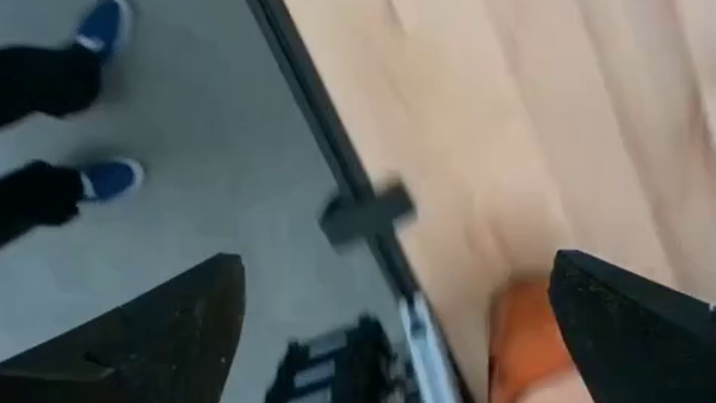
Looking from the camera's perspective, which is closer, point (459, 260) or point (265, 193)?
point (459, 260)

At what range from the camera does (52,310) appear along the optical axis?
1283mm

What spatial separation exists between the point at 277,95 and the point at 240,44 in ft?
0.425

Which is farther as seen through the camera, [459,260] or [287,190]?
[287,190]

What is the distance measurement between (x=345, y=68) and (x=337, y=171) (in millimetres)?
64

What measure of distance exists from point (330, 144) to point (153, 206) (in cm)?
97.0

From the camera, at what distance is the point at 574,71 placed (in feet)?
0.913

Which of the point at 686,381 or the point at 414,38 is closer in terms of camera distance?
the point at 686,381

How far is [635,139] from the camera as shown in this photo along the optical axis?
28.8cm

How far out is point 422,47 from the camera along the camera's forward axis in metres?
0.282

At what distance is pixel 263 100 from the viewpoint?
1.047m

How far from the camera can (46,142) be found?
3.688ft

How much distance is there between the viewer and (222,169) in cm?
110.8

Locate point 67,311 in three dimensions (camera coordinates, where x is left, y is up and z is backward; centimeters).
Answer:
(76.0, -28.7, -128.1)

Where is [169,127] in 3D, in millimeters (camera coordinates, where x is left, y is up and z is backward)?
(422, 167, -1086)

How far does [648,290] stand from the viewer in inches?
3.21

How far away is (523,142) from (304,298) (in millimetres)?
973

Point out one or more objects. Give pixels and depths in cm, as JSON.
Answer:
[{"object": "amber cup", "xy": [537, 359], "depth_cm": 24.9}]
